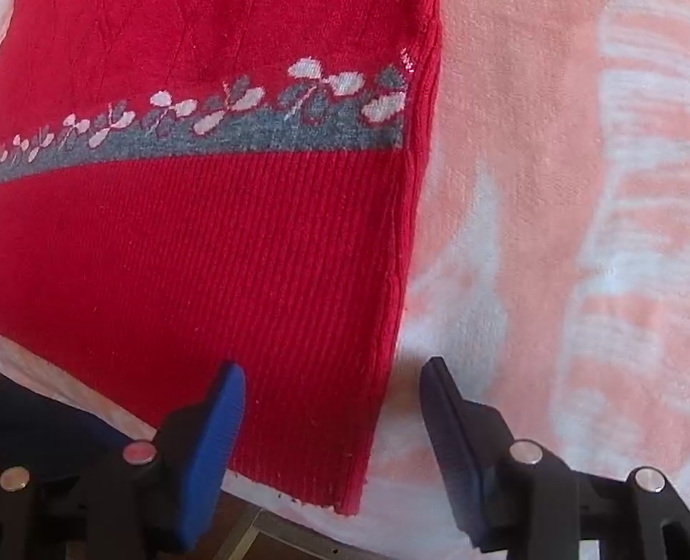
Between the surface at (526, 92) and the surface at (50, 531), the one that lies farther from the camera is the surface at (526, 92).
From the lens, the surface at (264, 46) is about 5.8 inches away.
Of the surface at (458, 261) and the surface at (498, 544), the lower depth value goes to the surface at (498, 544).
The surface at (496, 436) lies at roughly 3.3 inches from the camera.
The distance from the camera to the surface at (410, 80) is 4.8 inches.
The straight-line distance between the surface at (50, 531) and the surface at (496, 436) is 3.6 inches.
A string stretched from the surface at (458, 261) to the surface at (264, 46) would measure 4.3 inches.
